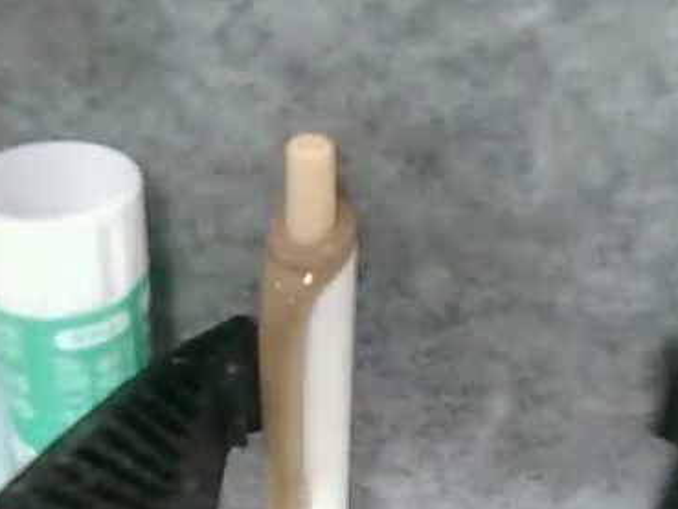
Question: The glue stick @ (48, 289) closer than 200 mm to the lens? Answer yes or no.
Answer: yes

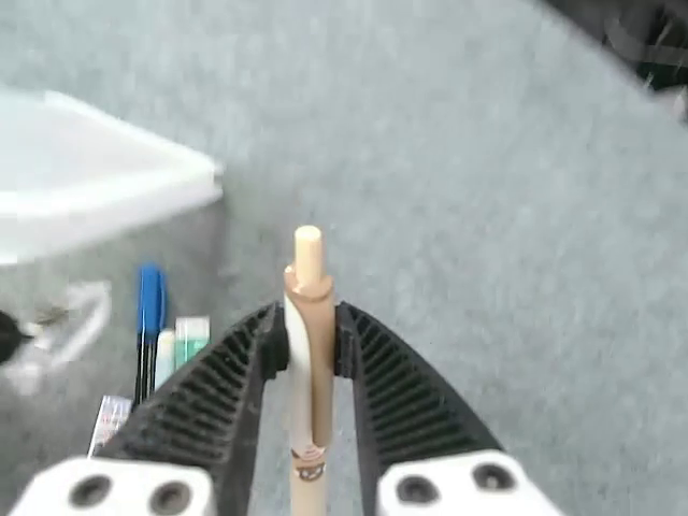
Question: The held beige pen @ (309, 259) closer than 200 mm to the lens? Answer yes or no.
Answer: yes

